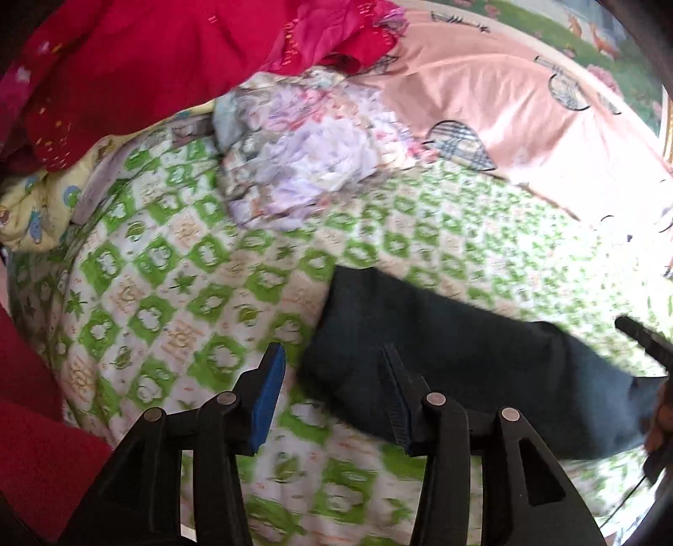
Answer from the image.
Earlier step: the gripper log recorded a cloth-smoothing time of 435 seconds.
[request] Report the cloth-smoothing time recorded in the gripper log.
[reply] 435 seconds
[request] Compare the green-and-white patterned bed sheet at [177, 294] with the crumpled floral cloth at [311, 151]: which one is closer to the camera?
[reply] green-and-white patterned bed sheet
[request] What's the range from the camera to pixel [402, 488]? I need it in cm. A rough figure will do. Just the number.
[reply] 13
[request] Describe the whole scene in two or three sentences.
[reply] A dark piece of fabric lies spread out on a bed sheet with a green-and-white checked pattern. Behind it are a crumpled floral cloth, a bright red fabric and a pink fabric with dark printed shapes. Black gripper fingers reach in from the bottom, and part of another black device with a hand near it shows at the right edge.
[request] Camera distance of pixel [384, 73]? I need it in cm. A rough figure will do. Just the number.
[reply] 43
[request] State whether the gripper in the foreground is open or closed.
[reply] Open
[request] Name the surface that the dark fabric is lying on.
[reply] A patterned bed sheet
